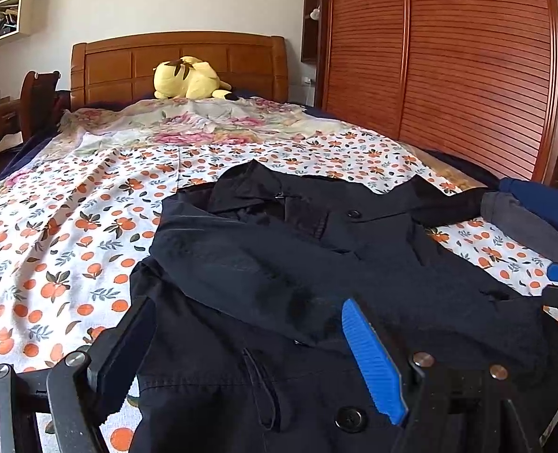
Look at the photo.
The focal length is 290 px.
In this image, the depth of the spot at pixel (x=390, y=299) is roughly 31 centimeters.
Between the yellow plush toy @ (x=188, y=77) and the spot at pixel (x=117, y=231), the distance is 133 centimeters.
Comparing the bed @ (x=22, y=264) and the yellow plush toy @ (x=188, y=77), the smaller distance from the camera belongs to the bed.
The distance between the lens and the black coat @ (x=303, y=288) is 32 centimeters.
